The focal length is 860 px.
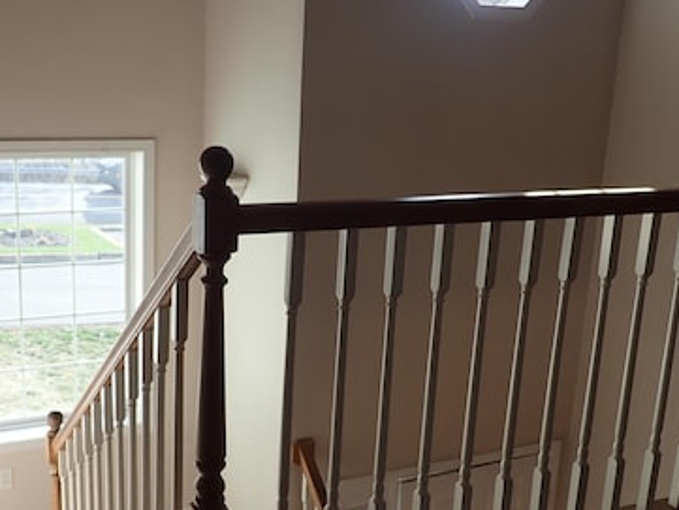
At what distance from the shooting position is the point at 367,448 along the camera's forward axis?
416 centimetres

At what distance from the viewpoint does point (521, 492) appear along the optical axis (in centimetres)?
438

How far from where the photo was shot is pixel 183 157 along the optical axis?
15.1 ft

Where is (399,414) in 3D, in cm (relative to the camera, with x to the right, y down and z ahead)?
(29, 77, 419)

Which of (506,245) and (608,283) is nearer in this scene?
(608,283)

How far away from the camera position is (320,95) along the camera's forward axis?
3.72 metres

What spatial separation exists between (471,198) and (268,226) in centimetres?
43

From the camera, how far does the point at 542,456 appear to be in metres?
1.94

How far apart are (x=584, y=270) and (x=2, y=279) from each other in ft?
10.1

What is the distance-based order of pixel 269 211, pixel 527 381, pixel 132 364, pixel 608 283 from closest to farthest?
pixel 269 211 → pixel 608 283 → pixel 132 364 → pixel 527 381

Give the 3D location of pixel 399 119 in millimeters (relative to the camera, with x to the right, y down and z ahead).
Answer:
(262, -600, 3912)

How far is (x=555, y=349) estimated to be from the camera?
1886mm

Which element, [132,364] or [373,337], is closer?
[132,364]

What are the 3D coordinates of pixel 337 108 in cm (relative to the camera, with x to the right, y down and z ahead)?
(-1, -63, 376)

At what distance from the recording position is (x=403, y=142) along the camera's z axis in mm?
3939

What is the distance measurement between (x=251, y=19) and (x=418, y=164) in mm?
1042

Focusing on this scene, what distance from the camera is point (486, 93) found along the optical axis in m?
4.09

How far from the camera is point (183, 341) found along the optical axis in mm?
1764

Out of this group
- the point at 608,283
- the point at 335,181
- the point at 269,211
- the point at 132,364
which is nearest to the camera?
the point at 269,211

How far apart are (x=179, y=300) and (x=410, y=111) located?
2388 millimetres

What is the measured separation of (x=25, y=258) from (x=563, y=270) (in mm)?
3417

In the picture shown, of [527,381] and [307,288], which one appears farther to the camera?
[527,381]

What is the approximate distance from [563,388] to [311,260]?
1787 millimetres
